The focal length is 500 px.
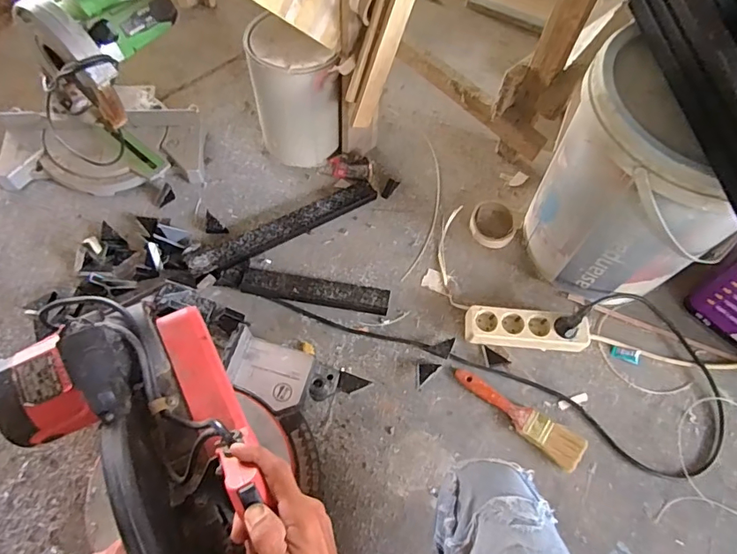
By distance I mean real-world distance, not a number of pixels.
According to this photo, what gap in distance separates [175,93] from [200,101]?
56 millimetres

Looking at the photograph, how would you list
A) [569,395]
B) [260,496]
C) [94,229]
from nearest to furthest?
1. [260,496]
2. [569,395]
3. [94,229]

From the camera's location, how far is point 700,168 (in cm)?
56.3

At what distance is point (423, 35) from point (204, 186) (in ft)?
2.076

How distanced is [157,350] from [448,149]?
0.710m

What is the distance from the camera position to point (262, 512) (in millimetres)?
381

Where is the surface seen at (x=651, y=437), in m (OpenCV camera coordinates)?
(0.445, 0.253, 0.780)

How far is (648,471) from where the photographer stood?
0.757 meters

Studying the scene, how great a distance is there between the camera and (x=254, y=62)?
81.0cm

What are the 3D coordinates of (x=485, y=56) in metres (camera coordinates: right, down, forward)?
(0.271, -0.512, 1.150)

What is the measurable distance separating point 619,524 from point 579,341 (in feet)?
0.888

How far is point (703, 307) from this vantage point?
84.9 cm

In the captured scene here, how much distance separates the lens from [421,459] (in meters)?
0.754

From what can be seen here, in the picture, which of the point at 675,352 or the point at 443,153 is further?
the point at 443,153

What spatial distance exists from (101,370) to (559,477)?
645mm

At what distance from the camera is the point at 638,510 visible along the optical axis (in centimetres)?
73.4

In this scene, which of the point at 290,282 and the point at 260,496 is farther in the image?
the point at 290,282

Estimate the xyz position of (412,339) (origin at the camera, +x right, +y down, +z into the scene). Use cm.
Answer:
(7.4, 10.5, 84.1)

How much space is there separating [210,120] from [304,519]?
86.3 cm

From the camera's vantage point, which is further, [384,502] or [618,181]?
[384,502]

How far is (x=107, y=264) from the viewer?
86.7 centimetres

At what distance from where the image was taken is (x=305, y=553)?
37.1cm

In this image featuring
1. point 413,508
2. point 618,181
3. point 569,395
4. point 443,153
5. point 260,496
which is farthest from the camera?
point 443,153
